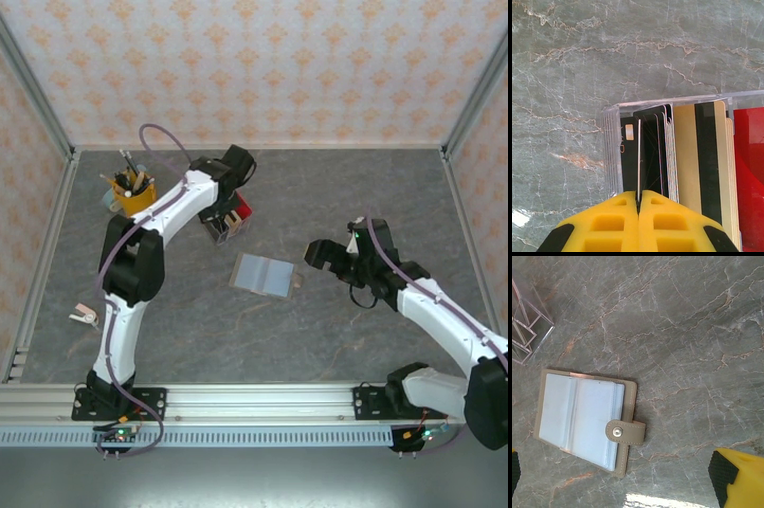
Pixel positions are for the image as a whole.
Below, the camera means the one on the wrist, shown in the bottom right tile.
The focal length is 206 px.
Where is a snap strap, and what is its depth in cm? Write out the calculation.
Position in the image: (627, 432)
Edge pixels: (605, 431), (644, 433)
Size in the image = sqrt((644 - 605)^2 + (433 - 431)^2) = 39 px
Physical size: about 3.8 cm
Distance from the camera = focal length * physical size / size in the image = 206 * 3.8 / 39 = 20.1 cm
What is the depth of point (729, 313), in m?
0.173
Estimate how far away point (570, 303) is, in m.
0.291
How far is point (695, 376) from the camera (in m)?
0.186
